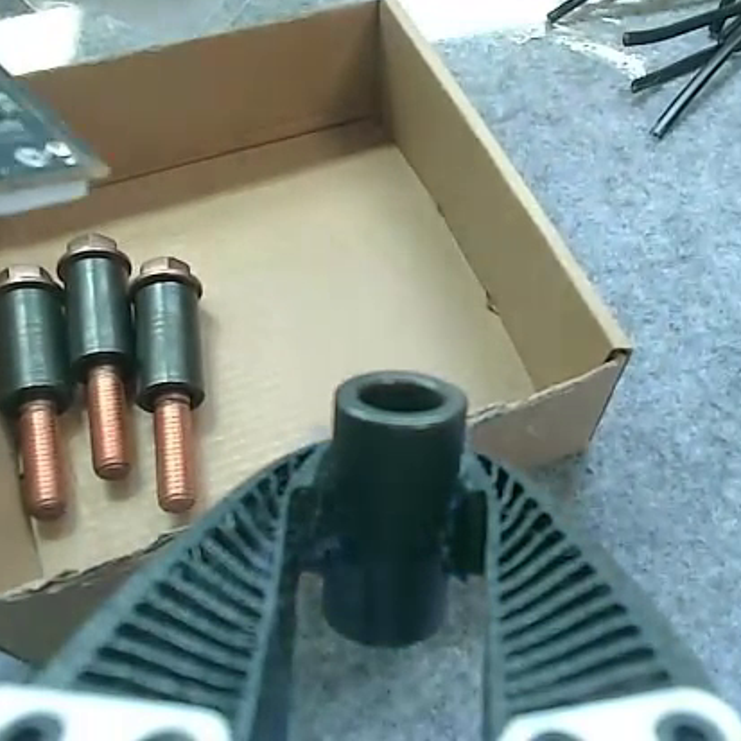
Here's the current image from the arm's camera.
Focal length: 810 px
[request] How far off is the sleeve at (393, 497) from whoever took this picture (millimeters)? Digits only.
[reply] 111
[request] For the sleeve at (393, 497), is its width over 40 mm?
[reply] no
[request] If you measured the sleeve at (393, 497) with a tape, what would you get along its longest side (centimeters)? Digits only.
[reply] 4.0
